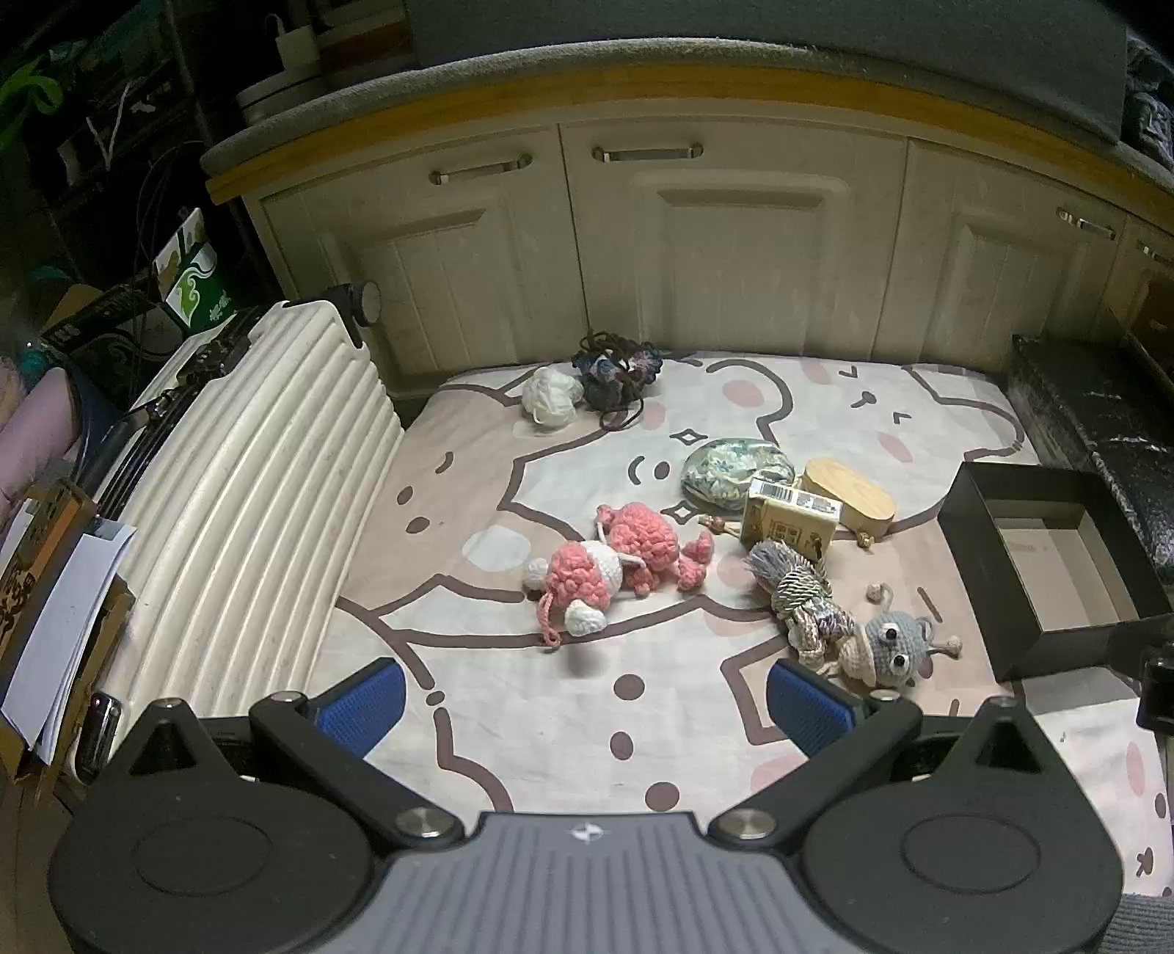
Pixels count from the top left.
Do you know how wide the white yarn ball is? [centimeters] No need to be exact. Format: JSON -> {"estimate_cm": 6}
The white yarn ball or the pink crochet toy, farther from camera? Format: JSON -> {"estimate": "white yarn ball"}
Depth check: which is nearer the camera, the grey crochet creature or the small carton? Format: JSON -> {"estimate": "grey crochet creature"}
